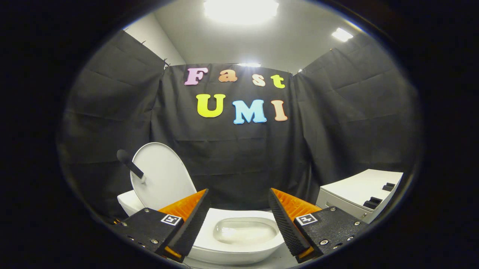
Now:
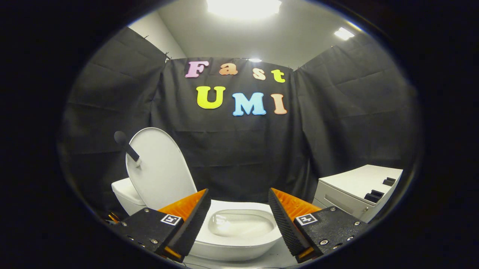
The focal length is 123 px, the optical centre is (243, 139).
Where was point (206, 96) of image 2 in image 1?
[206, 104]
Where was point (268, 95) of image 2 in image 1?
[269, 102]
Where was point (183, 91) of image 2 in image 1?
[183, 99]
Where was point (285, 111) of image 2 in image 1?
[285, 118]
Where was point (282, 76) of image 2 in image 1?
[281, 81]
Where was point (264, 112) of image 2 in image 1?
[265, 119]
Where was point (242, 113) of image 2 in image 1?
[243, 121]
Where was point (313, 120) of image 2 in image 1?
[314, 125]
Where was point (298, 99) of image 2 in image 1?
[298, 105]
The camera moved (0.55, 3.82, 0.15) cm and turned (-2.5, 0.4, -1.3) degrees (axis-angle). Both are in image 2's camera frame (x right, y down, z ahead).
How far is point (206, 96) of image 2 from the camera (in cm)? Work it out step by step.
In image 1: (206, 104)
Lens distortion: too large to triangulate
Estimated depth ~ 117.0 cm
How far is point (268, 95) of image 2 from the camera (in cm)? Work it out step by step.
In image 1: (269, 102)
Lens distortion: too large to triangulate
Estimated depth ~ 129.3 cm
